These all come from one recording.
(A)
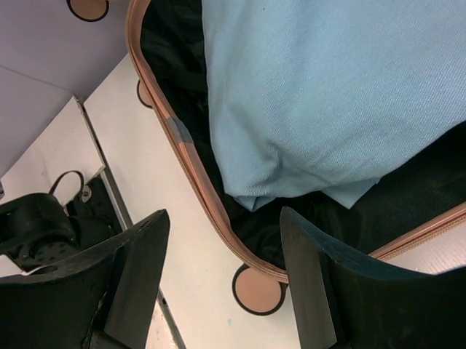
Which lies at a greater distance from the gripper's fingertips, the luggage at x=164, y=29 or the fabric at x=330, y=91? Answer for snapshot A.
the luggage
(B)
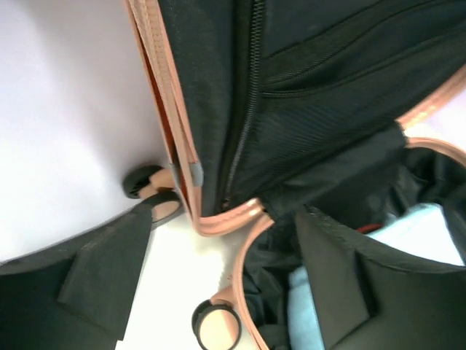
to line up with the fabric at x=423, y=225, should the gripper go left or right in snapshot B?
right
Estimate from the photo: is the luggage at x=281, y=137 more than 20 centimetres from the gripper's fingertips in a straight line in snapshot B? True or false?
false
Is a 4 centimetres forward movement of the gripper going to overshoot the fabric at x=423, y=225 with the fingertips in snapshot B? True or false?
false
